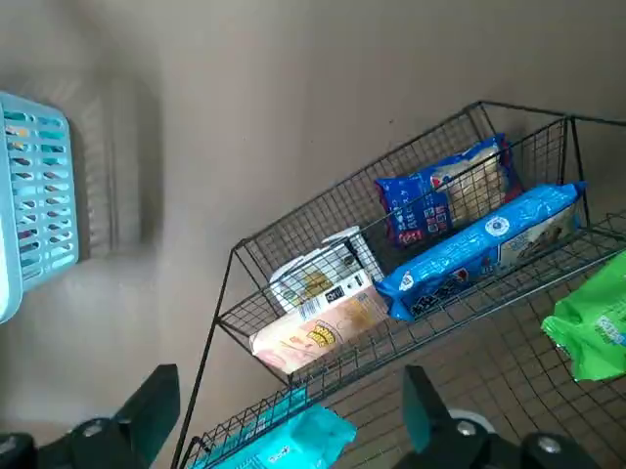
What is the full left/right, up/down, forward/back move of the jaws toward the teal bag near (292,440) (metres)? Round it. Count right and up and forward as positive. -0.01, -0.08, 0.07
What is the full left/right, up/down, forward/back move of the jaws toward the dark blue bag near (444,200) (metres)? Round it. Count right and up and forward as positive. 0.18, 0.06, 0.37
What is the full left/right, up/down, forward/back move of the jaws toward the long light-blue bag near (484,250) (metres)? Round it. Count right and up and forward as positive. 0.18, 0.01, 0.23
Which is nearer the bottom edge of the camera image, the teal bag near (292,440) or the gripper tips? The teal bag near (292,440).
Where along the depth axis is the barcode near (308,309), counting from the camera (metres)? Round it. 0.42
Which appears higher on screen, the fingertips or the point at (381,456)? The fingertips.
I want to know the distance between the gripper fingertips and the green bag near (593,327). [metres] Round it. 0.17
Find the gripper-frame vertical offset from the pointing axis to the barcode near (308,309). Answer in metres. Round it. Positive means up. -0.06
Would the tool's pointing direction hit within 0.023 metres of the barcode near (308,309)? No.
